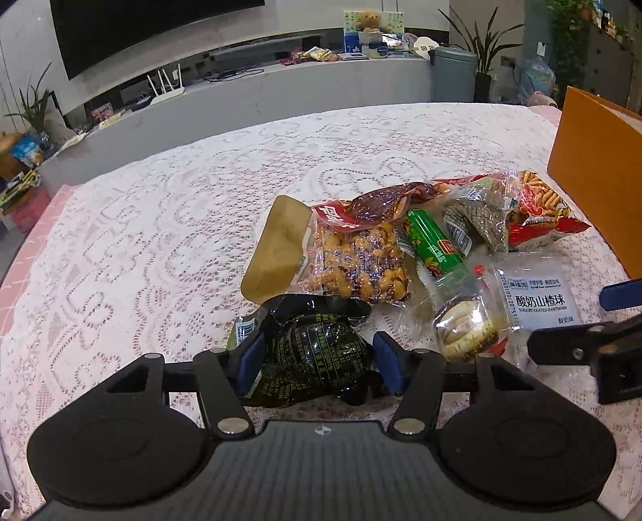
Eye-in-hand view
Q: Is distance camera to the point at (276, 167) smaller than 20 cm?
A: No
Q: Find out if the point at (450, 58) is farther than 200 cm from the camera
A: No
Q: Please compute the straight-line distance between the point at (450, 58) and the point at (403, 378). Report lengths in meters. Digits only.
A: 1.697
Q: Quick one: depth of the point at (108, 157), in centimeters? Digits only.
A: 128.9
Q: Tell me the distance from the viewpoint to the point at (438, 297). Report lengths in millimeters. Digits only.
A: 166
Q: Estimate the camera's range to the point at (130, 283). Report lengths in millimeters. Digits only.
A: 218
